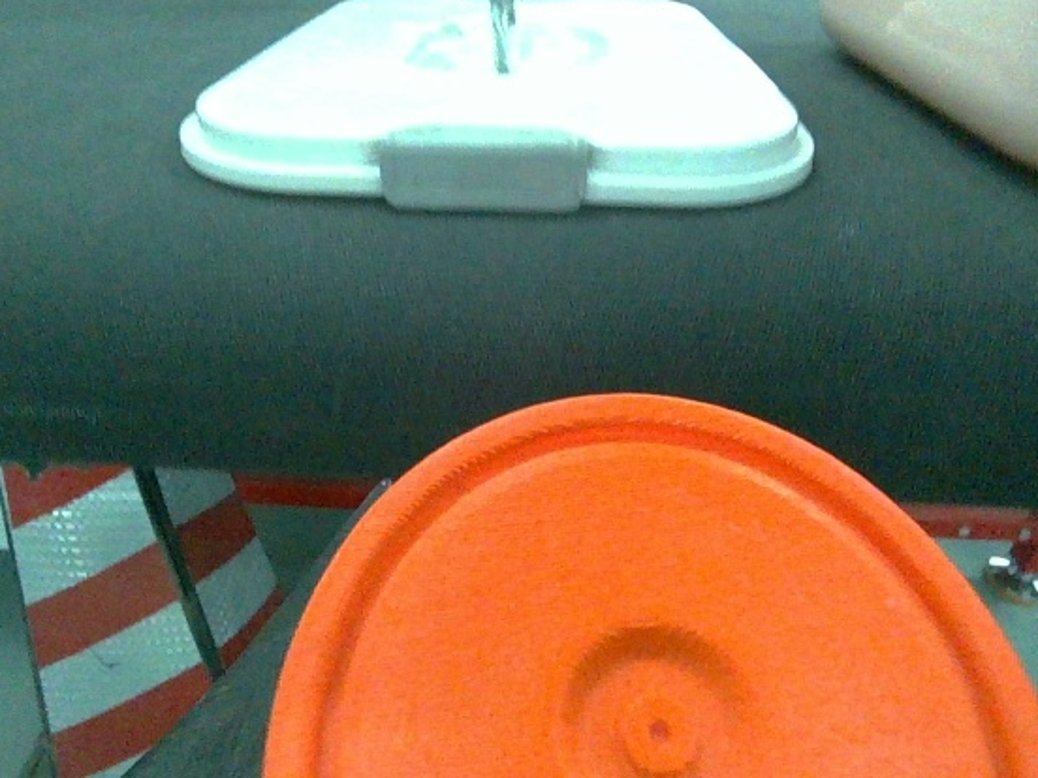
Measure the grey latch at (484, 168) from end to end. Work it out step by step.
True size ≈ 6.6 cm
Edges: (380, 166), (587, 171)
Size in pixels = √((587 - 380)² + (171 - 166)²) = 207 px
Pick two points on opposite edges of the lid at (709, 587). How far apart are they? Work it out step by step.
True size ≈ 5.4 cm
Edges: (318, 587), (969, 587)
Size in pixels = 969 - 318 = 651 px
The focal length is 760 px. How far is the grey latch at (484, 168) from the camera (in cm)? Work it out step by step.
Distance from the camera = focal length × true size / size in pixels = 760 × 6.6 / 207 = 24.2 cm
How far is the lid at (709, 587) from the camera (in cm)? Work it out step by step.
Distance from the camera = focal length × true size / size in pixels = 760 × 5.4 / 651 = 6.3 cm
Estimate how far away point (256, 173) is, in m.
0.254
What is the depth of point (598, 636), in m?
0.063
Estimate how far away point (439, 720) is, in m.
0.061
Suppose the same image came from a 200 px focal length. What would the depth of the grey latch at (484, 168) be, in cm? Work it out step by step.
Distance from the camera = focal length × true size / size in pixels = 200 × 6.6 / 207 = 6.4 cm
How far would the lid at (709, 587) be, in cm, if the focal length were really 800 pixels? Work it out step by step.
Distance from the camera = focal length × true size / size in pixels = 800 × 5.4 / 651 = 6.6 cm
